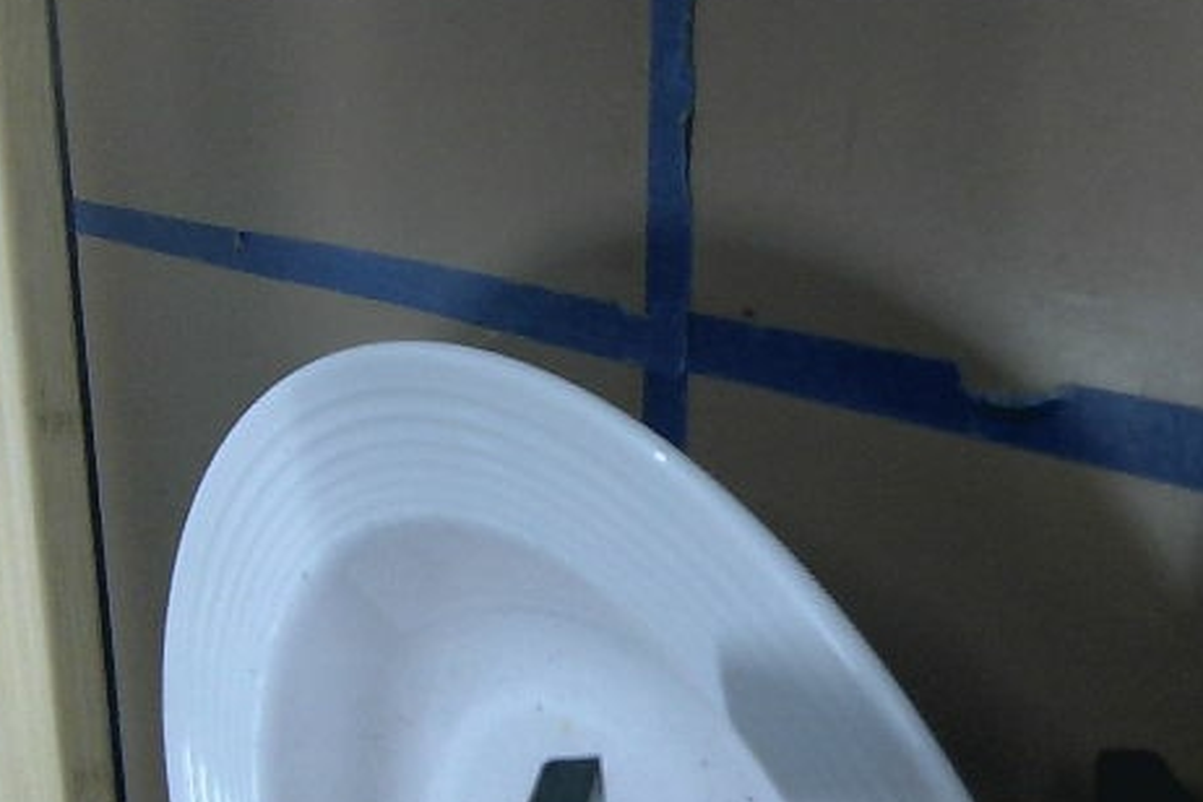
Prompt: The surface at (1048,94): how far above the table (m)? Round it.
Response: 0.00

